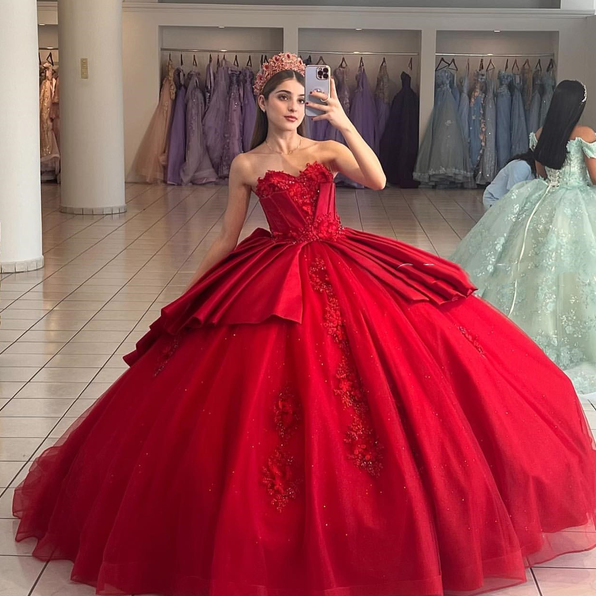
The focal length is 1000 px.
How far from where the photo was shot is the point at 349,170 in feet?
9.74

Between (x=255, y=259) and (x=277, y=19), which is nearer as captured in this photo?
(x=255, y=259)

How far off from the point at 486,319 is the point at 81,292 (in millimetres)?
4103

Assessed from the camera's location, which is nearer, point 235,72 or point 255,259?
point 255,259

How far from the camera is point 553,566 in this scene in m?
2.80

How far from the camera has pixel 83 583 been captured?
2.66 meters

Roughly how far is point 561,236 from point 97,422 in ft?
9.26

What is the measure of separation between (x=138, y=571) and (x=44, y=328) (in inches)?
130

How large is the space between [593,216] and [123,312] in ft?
9.00

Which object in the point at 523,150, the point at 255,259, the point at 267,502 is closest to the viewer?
the point at 267,502

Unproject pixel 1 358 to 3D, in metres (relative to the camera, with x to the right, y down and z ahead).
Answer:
(-1.47, 0.30, 4.97)

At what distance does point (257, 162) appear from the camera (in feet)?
9.79

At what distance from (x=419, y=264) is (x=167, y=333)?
752 mm

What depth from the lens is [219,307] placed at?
2.70 meters

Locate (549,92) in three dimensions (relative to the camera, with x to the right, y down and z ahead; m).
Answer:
(3.23, -2.64, 12.86)

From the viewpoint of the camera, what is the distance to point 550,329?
4679mm

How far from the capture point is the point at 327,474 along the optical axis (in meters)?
2.42

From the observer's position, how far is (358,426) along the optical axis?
249 centimetres

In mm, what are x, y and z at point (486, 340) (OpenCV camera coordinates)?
(535, 122, 2837)

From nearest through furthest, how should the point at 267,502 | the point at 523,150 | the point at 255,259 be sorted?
the point at 267,502 < the point at 255,259 < the point at 523,150

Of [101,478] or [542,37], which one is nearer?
[101,478]

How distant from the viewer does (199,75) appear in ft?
44.7

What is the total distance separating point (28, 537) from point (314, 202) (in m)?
1.31
